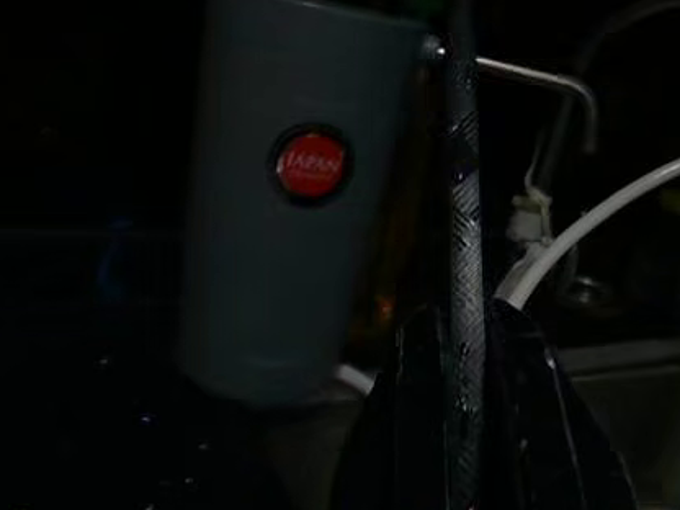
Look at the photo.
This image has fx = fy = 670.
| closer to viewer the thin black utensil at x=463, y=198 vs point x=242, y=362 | The thin black utensil at x=463, y=198. |
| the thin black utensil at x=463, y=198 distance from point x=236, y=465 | 283 mm. |
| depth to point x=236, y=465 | 346 mm. |
